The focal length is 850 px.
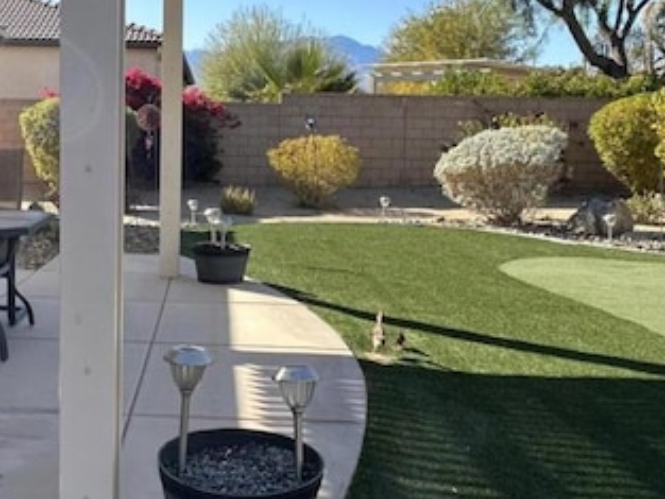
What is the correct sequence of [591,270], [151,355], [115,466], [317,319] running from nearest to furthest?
[115,466] → [151,355] → [317,319] → [591,270]

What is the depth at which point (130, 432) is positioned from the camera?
373 centimetres

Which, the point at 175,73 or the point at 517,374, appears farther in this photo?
the point at 175,73

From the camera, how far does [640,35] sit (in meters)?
23.1

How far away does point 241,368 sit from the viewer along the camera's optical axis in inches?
188

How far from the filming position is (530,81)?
18877 mm

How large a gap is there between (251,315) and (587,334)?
227cm

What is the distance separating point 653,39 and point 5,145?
1544cm

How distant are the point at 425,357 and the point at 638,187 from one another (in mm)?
10497

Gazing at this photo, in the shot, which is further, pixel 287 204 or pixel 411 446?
pixel 287 204

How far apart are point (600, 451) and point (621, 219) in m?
8.12

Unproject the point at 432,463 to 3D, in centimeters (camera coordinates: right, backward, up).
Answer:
(39, -363, -88)

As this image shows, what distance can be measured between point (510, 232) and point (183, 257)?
4.99 metres

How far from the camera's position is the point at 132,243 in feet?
29.6

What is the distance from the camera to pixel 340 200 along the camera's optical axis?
1500 centimetres

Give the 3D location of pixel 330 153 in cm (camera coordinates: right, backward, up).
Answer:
(-6, -1350, 150)

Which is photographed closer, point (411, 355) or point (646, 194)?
point (411, 355)

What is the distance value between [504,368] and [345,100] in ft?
37.6

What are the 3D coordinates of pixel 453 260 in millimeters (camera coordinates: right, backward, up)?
(1207, -9044, -103)

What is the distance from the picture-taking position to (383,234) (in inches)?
423

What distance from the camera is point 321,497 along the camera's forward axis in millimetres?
3190

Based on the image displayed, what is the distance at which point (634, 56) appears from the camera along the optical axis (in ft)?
77.0

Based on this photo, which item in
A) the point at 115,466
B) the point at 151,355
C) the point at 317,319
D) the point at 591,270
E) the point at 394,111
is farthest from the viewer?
the point at 394,111
